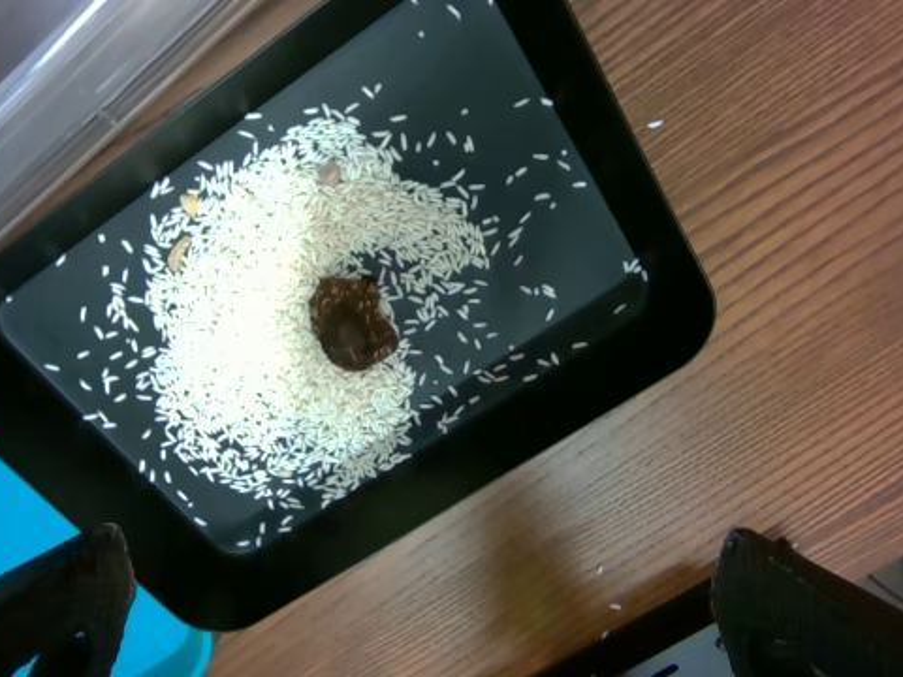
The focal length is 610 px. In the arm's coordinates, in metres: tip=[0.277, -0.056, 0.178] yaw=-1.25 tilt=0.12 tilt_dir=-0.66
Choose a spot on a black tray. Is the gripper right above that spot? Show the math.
Black tray: at (222, 583)
Going straight down, the gripper lands at: (378, 268)
Error right in the picture ~ -0.080 m
Error up in the picture ~ -0.155 m
Picture right, in the arm's axes = (cos(yaw), sin(yaw)) = (cos(-1.25), sin(-1.25)) = (0.315, -0.949)
Picture up, in the arm's axes = (-sin(yaw), cos(yaw)) = (0.949, 0.315)
Move = error right * picture right + error up * picture up = -0.080 * (0.315, -0.949) + (-0.155) * (0.949, 0.315) = (-0.172, 0.027) m
Target = tip + move = (0.277, -0.056) + (-0.172, 0.027) = (0.105, -0.029) m
Distance to move = sqrt((-0.172)**2 + 0.027**2) = 0.174 m
Lined up (within 0.02 m)? 0.174 >= 0.02, so no
